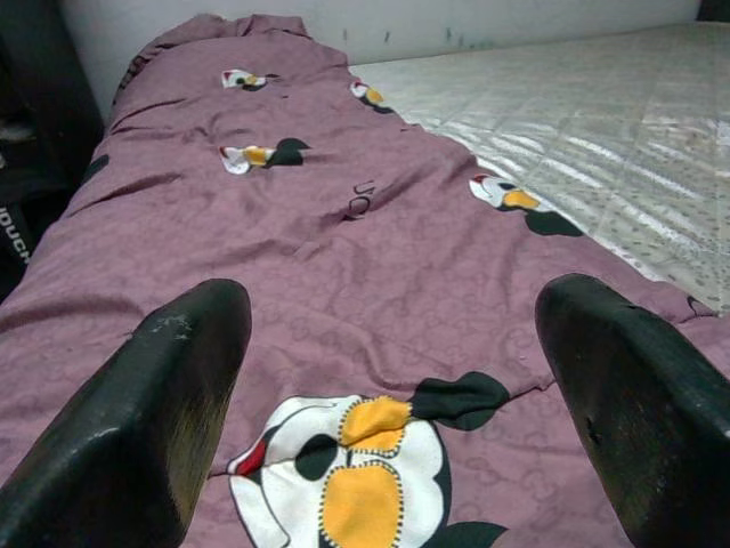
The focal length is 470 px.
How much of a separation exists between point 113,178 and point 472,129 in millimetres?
523

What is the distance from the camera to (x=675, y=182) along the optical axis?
1.686 ft

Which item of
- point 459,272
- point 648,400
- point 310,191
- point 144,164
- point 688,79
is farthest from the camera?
point 688,79

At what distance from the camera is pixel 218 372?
0.083 m

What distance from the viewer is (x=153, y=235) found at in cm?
45.1

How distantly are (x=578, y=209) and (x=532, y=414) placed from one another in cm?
31.7

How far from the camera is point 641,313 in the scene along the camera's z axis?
0.249ft

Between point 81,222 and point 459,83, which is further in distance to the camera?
point 459,83

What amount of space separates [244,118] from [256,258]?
44.9cm

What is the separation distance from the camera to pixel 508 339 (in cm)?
27.6

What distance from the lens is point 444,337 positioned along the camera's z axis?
28.8 centimetres

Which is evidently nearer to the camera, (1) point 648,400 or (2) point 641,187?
(1) point 648,400

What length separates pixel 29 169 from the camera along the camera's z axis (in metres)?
0.897

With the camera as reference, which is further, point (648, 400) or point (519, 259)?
point (519, 259)

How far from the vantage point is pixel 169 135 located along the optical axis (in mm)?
730

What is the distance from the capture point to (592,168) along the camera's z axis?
1.858 feet

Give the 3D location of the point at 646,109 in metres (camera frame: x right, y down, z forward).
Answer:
(0.453, -0.264, 0.745)

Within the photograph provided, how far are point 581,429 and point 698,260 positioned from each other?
1.267 ft

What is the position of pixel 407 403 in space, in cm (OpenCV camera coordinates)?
(2.1, 6.8, 23.9)

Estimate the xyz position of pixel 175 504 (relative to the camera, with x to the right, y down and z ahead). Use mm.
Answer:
(-27, 33, 66)

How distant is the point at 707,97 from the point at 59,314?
3.166ft

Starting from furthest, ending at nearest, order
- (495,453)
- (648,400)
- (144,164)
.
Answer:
1. (144,164)
2. (495,453)
3. (648,400)

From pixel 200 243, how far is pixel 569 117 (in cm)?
61.5
